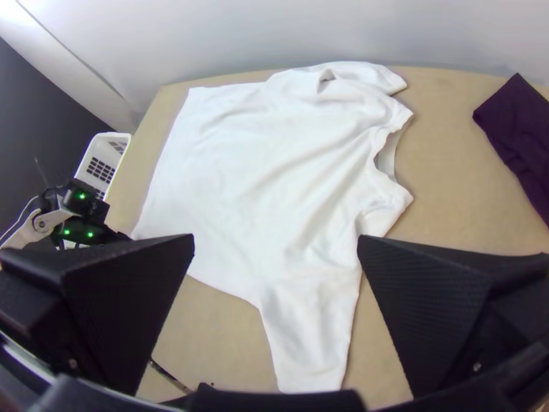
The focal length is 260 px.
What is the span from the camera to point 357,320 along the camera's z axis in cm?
35.0

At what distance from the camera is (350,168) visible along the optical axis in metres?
0.427

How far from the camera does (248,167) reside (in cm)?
52.2

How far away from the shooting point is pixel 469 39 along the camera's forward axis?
1.150 feet

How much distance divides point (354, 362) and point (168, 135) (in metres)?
0.709

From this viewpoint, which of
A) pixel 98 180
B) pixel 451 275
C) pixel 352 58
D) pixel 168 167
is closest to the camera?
pixel 451 275

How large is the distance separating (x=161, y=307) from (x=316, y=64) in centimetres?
65.7

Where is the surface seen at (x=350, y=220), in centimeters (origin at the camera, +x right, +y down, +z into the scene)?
(11.7, 2.5, 39.6)

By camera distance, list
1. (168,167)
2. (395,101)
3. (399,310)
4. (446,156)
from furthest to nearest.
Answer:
(168,167), (395,101), (446,156), (399,310)

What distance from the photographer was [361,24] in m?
0.435

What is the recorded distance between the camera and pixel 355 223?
39.0 cm

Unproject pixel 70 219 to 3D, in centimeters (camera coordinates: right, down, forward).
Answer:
(-39.8, 4.0, 39.9)

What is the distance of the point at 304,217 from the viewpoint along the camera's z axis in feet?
1.425

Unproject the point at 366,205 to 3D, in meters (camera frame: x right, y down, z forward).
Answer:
(0.143, 0.002, 0.391)

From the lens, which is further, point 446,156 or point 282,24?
point 282,24

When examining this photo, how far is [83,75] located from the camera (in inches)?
36.29

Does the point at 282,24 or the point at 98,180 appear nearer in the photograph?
the point at 282,24

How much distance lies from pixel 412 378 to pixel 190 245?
0.098 meters

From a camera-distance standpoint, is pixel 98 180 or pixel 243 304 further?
pixel 98 180

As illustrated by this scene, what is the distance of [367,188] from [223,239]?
27.6cm

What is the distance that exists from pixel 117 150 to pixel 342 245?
1085mm

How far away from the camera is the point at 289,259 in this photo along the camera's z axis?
1.391 feet

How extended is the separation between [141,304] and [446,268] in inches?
3.36
